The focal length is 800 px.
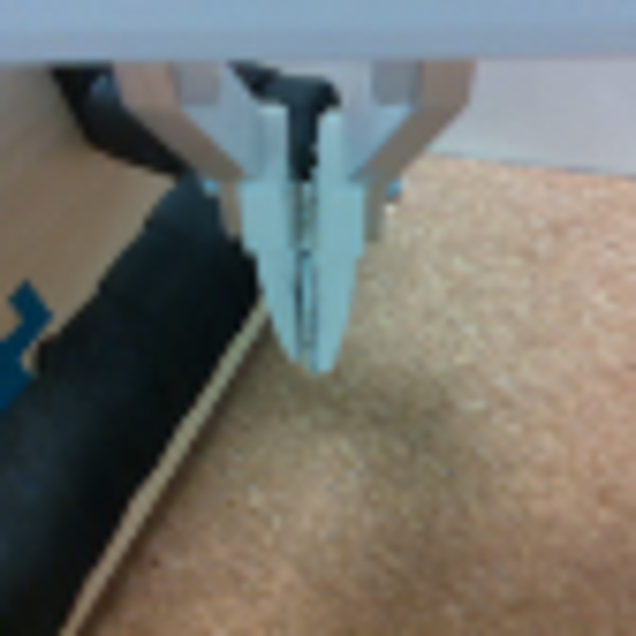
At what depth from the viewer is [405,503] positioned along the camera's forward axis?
11.64 inches

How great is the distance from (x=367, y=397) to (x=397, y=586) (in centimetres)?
8.1

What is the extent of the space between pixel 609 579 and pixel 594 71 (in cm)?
23.1

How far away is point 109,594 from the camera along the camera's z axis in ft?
0.978

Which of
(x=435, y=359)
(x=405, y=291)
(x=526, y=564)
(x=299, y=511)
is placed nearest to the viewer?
(x=526, y=564)

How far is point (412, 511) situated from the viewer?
0.293 metres

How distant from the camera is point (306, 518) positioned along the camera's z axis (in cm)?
30.0

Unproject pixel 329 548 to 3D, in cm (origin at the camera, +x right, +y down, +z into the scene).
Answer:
(0.1, 8.4, 29.0)

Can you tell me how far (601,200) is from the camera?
1.213 feet

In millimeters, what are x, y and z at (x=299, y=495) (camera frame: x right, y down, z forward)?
(-10, 68, 307)

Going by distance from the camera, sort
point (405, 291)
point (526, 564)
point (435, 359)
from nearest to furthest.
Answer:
point (526, 564) < point (435, 359) < point (405, 291)

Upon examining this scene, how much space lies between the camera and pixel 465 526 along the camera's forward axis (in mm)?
285

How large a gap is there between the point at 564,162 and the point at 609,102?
33mm

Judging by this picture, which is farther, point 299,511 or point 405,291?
point 405,291

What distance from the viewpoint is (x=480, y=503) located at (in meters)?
0.289

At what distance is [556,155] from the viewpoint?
1.266 feet

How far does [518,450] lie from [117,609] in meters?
0.159

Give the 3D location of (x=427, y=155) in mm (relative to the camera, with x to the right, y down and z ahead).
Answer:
(53, -86, 416)

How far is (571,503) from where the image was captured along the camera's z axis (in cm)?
28.2

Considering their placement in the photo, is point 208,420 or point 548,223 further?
point 548,223

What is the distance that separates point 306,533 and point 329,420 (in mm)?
49

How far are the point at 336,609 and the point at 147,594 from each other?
0.072m
